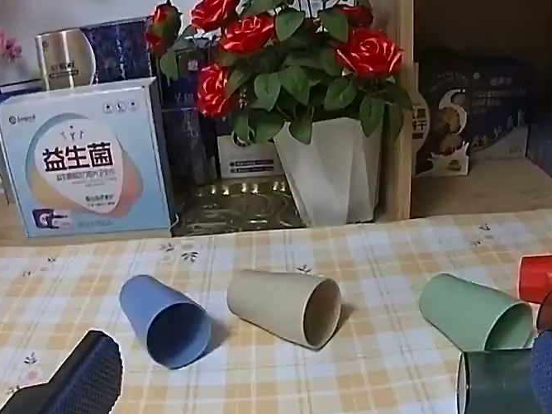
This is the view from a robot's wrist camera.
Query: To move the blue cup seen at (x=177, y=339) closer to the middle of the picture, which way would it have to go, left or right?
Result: right
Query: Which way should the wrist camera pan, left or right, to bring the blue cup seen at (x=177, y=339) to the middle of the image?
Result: left
